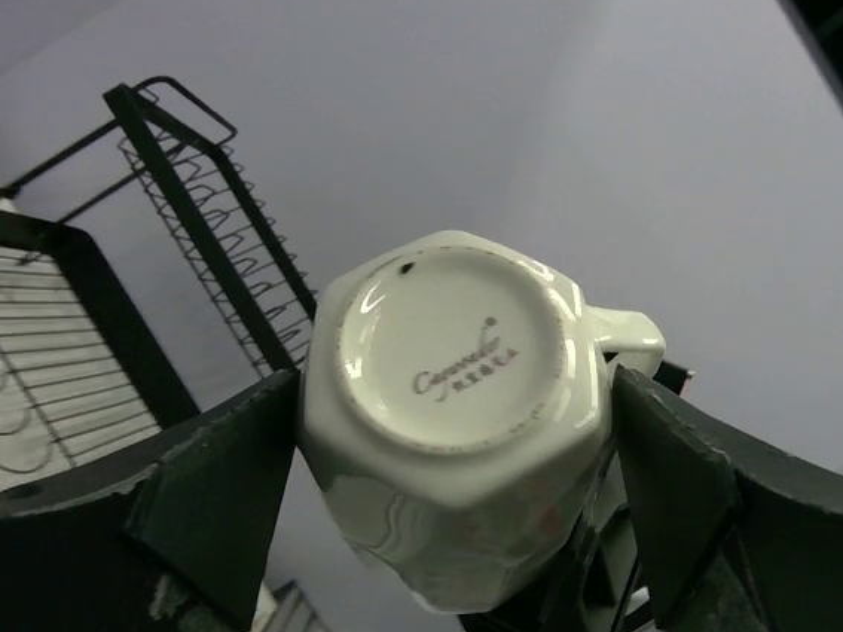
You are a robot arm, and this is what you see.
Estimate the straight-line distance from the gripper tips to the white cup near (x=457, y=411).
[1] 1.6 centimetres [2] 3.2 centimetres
2
